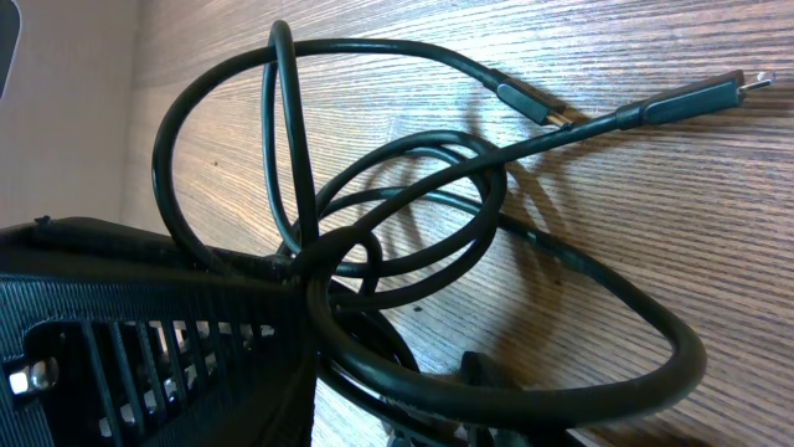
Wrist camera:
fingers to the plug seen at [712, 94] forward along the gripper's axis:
38 millimetres
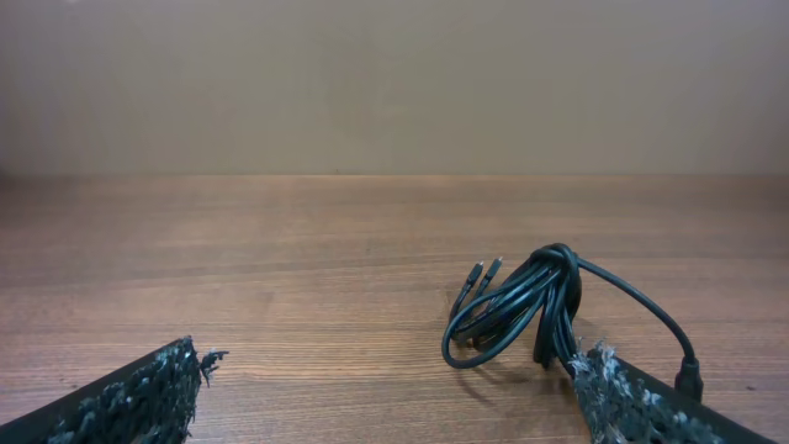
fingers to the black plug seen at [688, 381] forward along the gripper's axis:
128 millimetres
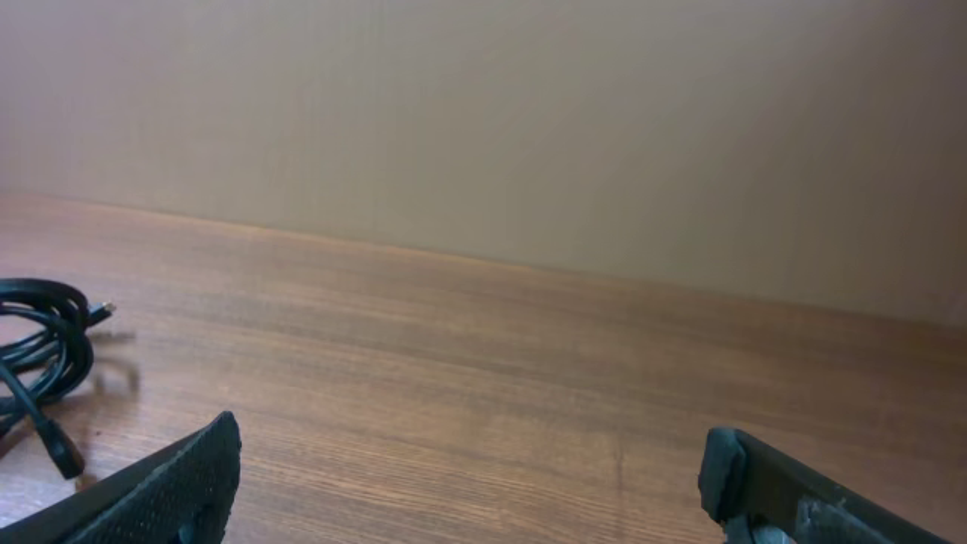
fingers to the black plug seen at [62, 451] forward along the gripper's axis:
140 millimetres
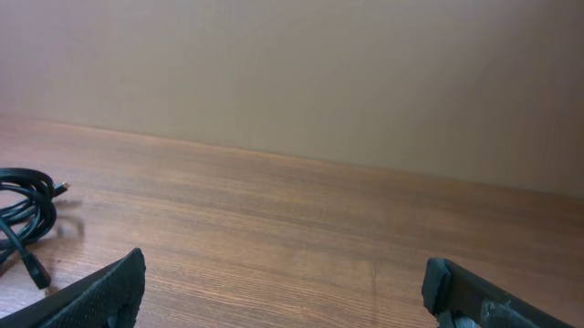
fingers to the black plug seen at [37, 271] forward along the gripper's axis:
140 millimetres
